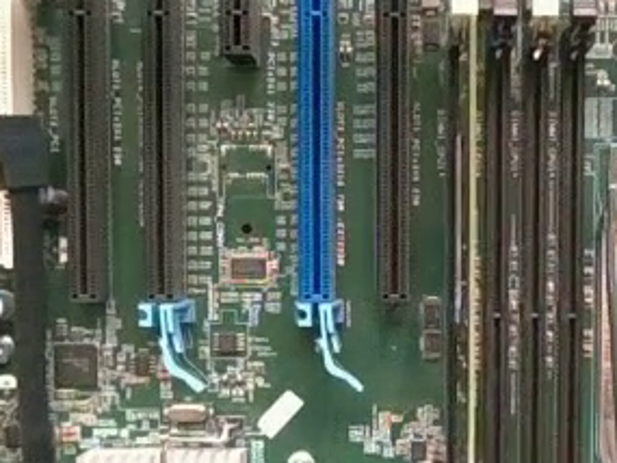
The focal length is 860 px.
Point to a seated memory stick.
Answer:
(473, 271)

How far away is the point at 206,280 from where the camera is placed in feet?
0.785

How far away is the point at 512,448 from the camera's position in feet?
0.741

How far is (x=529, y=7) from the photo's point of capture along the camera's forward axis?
22.7cm

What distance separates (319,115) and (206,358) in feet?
0.239

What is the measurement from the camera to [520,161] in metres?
0.230

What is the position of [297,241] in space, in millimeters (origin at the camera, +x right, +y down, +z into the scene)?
(-3, 3, 231)

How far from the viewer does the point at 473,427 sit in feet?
0.675

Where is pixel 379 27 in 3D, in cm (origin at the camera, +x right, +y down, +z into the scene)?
(1.9, -5.3, 22.8)

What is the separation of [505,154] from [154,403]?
0.118 m

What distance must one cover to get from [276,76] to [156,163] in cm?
4.0

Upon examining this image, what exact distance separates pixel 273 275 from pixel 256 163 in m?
0.031

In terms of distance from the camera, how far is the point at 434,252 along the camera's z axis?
23.3 cm

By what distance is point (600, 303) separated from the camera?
0.226 metres

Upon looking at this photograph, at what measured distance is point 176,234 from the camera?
0.777ft
